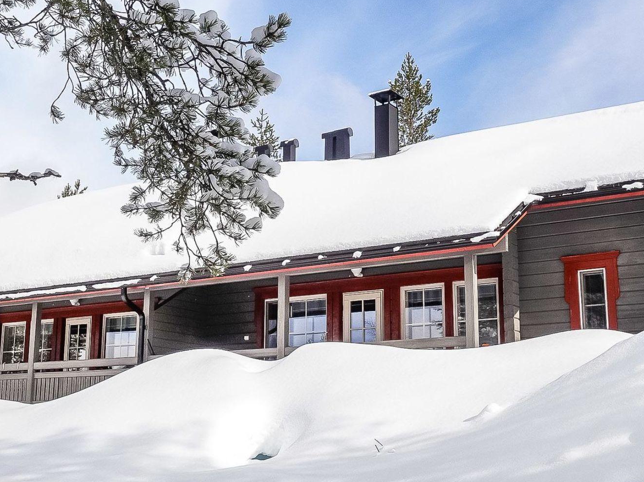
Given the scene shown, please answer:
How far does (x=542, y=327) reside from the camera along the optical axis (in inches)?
555

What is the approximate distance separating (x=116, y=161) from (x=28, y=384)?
1308 cm

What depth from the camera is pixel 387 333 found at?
16.2m

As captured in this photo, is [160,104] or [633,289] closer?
[160,104]

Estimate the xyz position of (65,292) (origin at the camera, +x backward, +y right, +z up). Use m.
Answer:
(-17.20, -5.48, -1.11)

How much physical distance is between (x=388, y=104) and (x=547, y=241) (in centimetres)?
708

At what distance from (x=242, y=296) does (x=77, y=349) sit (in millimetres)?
5242

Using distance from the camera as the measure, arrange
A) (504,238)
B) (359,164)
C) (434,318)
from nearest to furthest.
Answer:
(504,238)
(434,318)
(359,164)

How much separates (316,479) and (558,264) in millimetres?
7675

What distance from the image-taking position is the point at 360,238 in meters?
14.2

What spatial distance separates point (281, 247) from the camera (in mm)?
15105

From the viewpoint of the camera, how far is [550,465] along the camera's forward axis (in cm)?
594

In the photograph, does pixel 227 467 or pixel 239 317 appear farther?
pixel 239 317

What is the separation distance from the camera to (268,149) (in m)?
23.3

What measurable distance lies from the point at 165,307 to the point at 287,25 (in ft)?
44.6

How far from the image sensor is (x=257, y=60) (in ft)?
16.3

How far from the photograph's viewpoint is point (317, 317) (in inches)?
678

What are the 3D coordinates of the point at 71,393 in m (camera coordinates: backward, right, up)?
(-16.33, -5.05, -3.08)

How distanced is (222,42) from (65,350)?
1711cm

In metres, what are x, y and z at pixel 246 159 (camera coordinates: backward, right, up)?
(-5.34, -0.50, 0.54)

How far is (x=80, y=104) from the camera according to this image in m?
5.66

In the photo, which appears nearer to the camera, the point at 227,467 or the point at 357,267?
the point at 227,467

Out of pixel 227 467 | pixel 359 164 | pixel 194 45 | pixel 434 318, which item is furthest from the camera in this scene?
pixel 359 164
